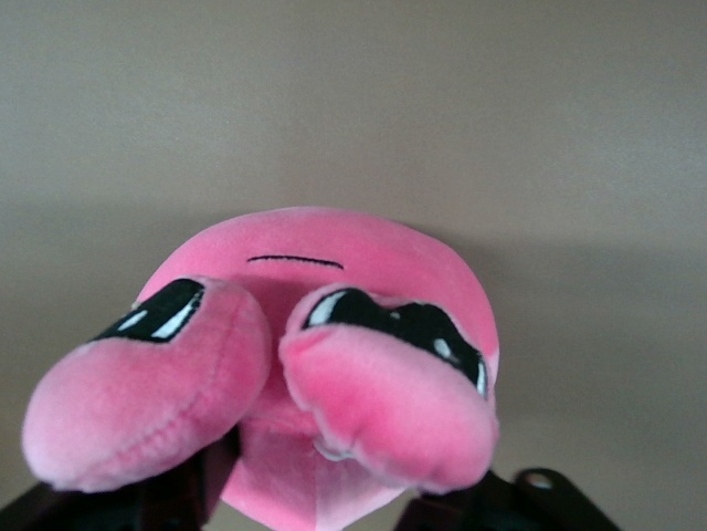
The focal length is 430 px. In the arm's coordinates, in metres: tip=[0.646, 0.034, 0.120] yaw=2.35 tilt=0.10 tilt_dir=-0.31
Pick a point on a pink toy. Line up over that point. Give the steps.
Pink toy: pixel (331, 365)
Going straight down, the gripper lands at: (328, 423)
Gap right in the image ≈ 0.008 m
Gap up in the image ≈ 0.042 m
Image right, in the arm's axes = (cos(yaw), sin(yaw)) = (cos(2.35), sin(2.35)) = (-0.703, 0.711)
Image up, in the arm's axes = (-sin(yaw), cos(yaw)) = (-0.711, -0.703)
Move = gap right · image right + gap up · image up = 0.008 · (-0.703, 0.711) + 0.042 · (-0.711, -0.703) = (-0.035, -0.024) m
Target = tip + move = (0.646, 0.034) + (-0.035, -0.024) = (0.611, 0.010) m
Length of the move = √((-0.035)² + (-0.024)²) = 0.042 m
Already lined up (within 0.02 m)? 0.042 ≥ 0.02, so no
